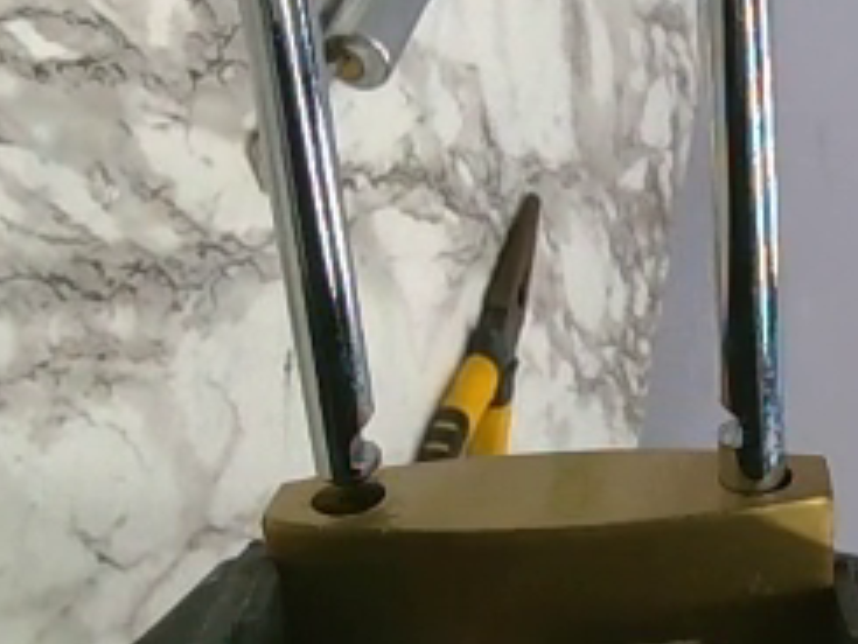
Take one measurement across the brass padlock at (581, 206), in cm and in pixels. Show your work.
True size ≈ 4.5 cm
Opposite edges: (282, 238), (777, 186)
Size in the image = √((777 - 282)² + (238 - 186)²) = 498 px
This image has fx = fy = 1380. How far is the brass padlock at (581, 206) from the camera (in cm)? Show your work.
Distance = focal length × true size / size in the image = 1380 × 4.5 / 498 = 12.5 cm
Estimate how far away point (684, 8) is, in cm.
75.4
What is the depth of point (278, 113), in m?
0.121
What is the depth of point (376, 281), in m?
0.447
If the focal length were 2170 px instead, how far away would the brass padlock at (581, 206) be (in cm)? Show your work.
Distance = focal length × true size / size in the image = 2170 × 4.5 / 498 = 19.6 cm
